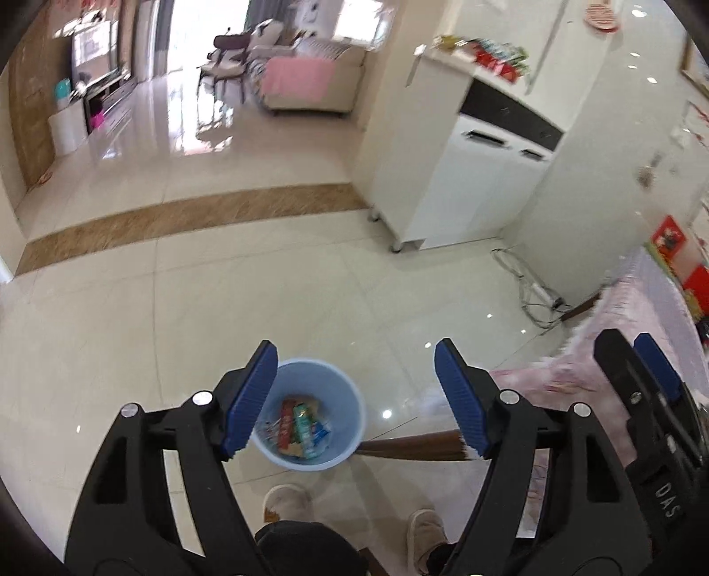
Along the camera's viewing axis, the point at (231,139) is 1.66 metres out.
Of the point at (354,75) and the point at (572,321), the more distant from the viewpoint is the point at (354,75).
From the lens, the point at (533,209) is about 1.38 metres away.
Seen from the camera, the point at (315,66) lies at a depth of 1.81 metres.
Along the camera's viewing axis, the point at (496,247) is 1.55 metres out.
The camera depth at the point at (224,349) is 0.75 metres.
The actual distance between the point at (572,321) and the point at (231,139) is close to 2.56 metres.
The 3D distance between the point at (354,75) and the point at (224,349) comes to 2.42 metres.
